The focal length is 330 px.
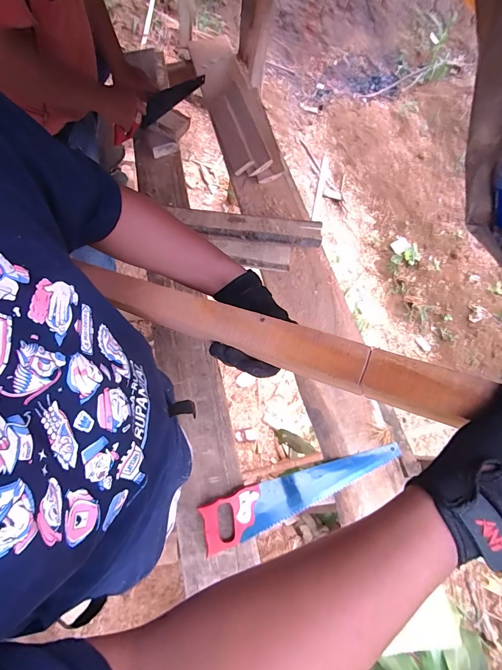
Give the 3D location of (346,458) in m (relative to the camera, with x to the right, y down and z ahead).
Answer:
(0.203, 0.270, 0.787)

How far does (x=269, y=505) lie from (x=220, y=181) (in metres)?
2.00

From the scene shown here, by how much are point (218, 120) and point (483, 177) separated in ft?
2.71

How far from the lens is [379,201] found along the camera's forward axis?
2.47 meters

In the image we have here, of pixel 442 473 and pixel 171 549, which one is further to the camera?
pixel 171 549

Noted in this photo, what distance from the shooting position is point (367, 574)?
234 mm

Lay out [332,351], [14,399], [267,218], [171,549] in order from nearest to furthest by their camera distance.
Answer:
[14,399], [332,351], [267,218], [171,549]

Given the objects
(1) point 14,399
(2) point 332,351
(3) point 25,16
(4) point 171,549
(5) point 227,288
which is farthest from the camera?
(4) point 171,549

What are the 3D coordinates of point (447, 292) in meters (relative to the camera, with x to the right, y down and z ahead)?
(1.222, -0.287, 2.303)

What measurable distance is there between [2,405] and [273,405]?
1.52m

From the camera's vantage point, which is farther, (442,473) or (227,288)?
(227,288)

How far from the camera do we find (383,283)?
7.793ft

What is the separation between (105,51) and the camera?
0.88 metres

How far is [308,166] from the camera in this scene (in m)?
2.42

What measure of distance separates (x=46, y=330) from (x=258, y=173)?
0.94m

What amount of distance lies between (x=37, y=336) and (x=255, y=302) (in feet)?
0.95

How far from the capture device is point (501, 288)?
2270mm

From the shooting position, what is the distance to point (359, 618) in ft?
0.73

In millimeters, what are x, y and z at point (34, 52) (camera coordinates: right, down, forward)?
(-479, -625, 654)

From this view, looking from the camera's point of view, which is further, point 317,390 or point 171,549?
point 171,549

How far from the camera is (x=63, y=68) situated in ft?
2.29

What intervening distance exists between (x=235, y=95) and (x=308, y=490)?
4.030ft

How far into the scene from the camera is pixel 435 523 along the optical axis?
0.25 metres
